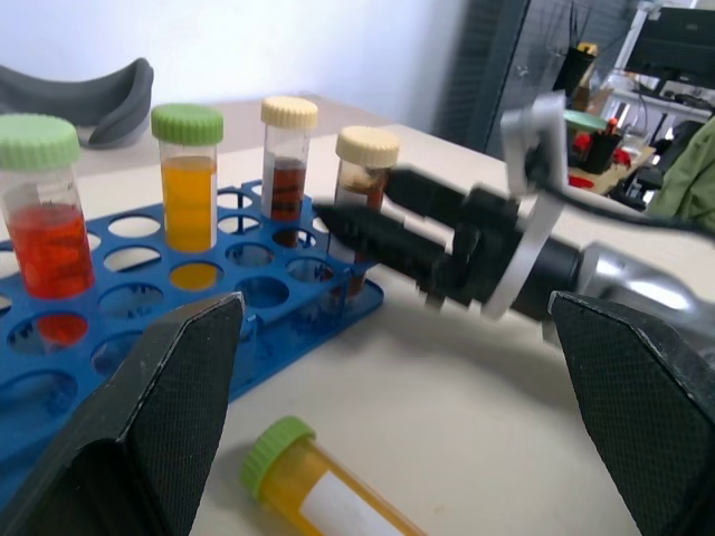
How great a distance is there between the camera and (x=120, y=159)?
45.3 centimetres

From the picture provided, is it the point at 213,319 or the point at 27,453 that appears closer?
the point at 213,319

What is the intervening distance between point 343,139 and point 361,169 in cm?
1.9

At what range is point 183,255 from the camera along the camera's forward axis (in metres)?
0.245

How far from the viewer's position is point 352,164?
9.38 inches

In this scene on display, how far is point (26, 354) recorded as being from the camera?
0.560 feet

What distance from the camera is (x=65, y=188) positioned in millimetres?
183

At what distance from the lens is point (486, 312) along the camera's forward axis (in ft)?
0.791

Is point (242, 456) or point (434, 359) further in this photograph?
point (434, 359)

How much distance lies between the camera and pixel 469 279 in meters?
0.235

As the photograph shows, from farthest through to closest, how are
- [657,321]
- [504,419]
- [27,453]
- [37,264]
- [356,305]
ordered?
[356,305]
[504,419]
[37,264]
[27,453]
[657,321]

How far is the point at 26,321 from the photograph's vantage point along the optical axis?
0.187 meters

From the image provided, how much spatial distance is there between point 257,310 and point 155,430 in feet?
0.509

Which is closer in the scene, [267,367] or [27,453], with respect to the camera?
[27,453]

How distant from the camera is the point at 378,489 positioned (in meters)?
0.193

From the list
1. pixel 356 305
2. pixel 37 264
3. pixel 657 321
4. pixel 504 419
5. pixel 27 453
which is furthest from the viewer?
pixel 356 305

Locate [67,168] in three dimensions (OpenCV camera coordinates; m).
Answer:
(-0.118, -0.041, 0.179)

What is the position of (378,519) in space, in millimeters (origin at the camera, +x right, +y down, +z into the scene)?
(7, 90, 156)

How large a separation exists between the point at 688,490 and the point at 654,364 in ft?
0.057

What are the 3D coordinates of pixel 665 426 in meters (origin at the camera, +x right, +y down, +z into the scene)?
(0.045, 0.023, 0.065)

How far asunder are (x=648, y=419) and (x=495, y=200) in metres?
0.182

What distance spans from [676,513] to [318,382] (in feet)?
0.632

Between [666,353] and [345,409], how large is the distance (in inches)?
7.09
